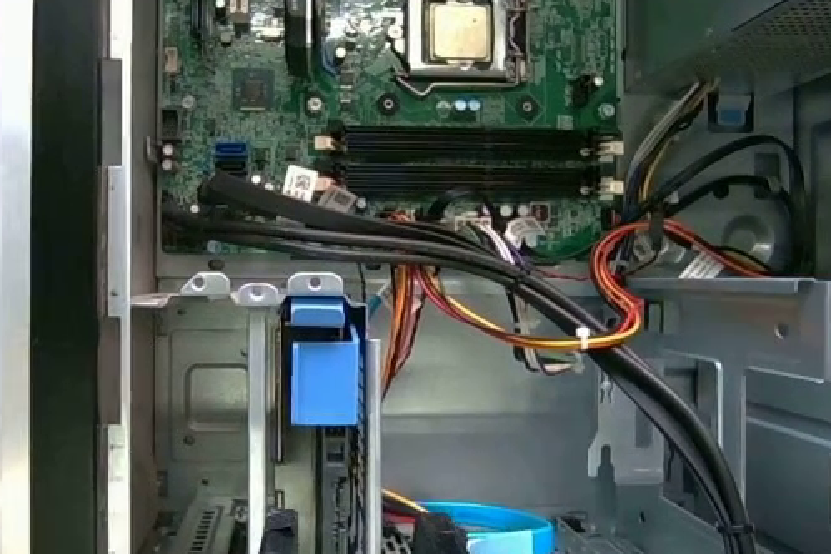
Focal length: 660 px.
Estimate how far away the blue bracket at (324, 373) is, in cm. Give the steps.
Actual size ≈ 3.9 cm
Opposite edges: (324, 298), (324, 425)
Apparent size = 425 − 298 = 127 px
Distance = focal length × actual size / apparent size = 660 × 3.9 / 127 = 20.3 cm
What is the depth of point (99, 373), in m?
0.189
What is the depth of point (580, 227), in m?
0.351
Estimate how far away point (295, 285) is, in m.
0.204
